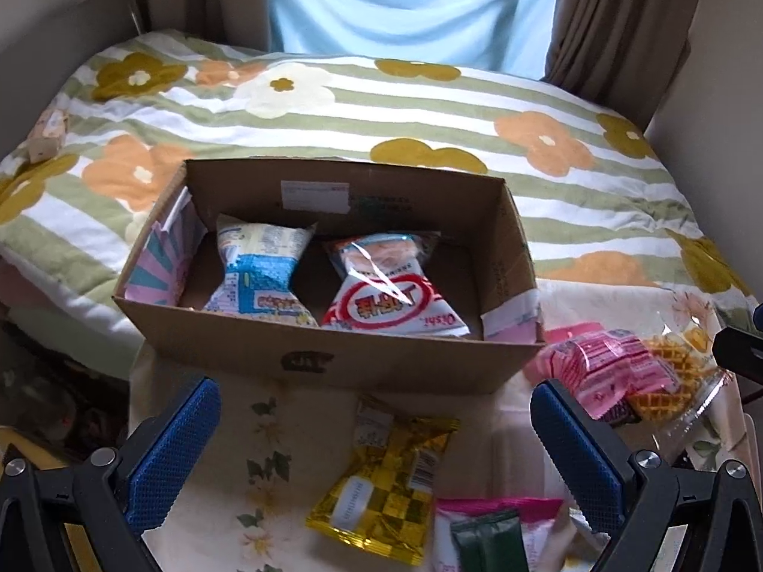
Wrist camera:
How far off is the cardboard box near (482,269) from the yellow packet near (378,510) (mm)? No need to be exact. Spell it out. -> Two hundred forty-four millimetres
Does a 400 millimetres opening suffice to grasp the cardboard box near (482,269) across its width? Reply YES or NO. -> YES
